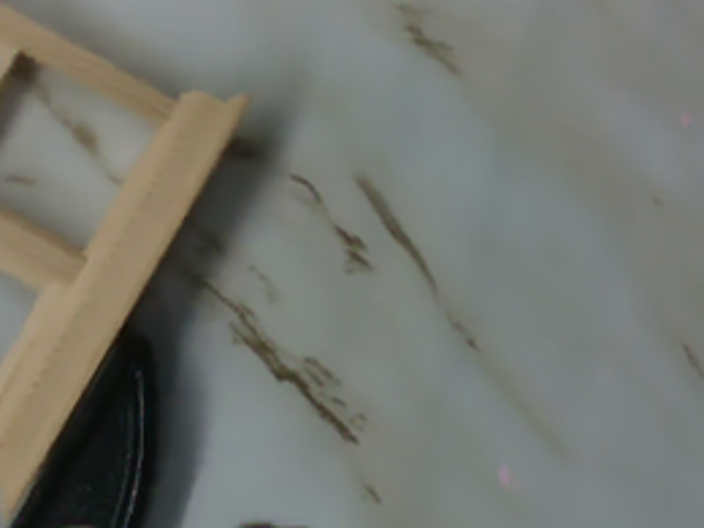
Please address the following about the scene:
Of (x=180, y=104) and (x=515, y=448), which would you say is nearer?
(x=180, y=104)

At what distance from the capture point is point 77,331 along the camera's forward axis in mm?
398

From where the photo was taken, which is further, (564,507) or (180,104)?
(564,507)

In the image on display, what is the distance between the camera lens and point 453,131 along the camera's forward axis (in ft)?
1.42

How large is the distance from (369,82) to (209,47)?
0.06 m

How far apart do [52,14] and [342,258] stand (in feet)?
0.43

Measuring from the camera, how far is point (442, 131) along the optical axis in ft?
1.42

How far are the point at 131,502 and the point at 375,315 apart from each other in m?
0.10

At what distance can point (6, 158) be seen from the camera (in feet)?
1.36

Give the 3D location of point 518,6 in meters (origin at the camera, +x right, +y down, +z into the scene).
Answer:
(0.057, -0.090, 0.434)

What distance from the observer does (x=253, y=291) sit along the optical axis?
0.43 m

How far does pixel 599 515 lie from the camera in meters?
0.44

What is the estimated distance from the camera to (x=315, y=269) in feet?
1.41

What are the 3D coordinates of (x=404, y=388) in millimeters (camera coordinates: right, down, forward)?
(18, 43, 434)

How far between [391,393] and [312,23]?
13.2 centimetres

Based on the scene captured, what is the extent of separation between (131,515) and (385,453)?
9.1 centimetres

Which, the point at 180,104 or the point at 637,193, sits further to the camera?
the point at 637,193

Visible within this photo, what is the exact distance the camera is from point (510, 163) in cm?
43.6

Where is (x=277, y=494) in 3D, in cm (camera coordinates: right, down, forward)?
(-2.6, 8.0, 42.9)

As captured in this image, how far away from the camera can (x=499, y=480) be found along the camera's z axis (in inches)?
17.27
